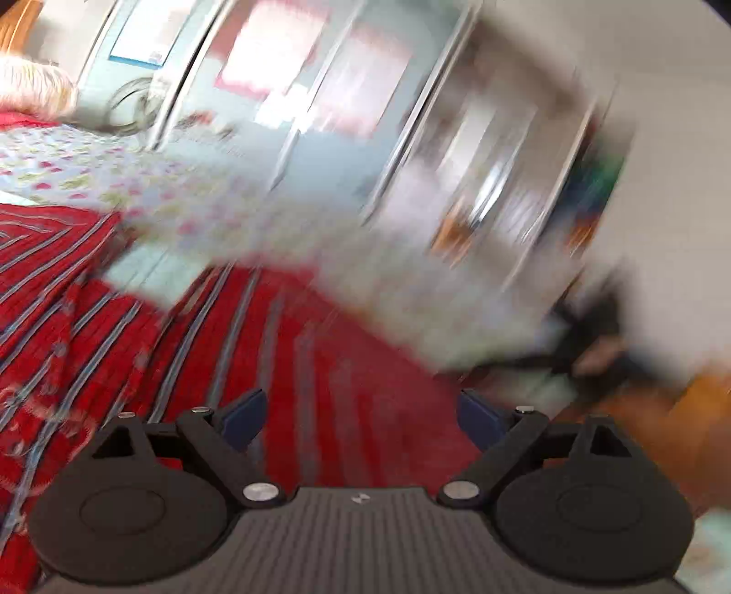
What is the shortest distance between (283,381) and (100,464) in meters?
0.13

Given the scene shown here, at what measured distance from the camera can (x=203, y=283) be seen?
237mm

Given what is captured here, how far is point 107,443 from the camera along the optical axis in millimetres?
70

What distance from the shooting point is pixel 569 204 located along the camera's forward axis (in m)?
2.07

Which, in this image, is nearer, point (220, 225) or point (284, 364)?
point (284, 364)

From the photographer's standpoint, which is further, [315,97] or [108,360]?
[315,97]

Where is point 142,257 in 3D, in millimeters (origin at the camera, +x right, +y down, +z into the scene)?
(-170, -46, 226)

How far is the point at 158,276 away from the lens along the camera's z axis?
21.7cm

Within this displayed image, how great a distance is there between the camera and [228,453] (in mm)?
74

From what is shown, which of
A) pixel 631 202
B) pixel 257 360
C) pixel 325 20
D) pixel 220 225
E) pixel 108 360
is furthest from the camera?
pixel 631 202

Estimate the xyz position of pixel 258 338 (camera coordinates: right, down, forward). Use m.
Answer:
(-0.065, 0.013, 0.210)

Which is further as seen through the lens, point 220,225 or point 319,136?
point 319,136

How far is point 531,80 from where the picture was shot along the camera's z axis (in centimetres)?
180.5

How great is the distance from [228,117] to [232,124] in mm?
41

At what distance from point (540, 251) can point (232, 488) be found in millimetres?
2530

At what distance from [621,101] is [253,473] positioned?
3.19 m

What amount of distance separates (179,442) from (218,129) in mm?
1706

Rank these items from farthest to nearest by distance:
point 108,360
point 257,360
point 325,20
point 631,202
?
1. point 631,202
2. point 325,20
3. point 257,360
4. point 108,360

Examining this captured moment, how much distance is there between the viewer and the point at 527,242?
2.16 m

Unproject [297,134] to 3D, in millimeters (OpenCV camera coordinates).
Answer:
(-312, -873, 1473)

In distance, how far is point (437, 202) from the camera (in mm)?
1801

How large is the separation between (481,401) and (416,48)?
6.269ft

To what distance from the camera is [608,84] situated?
5.656 feet
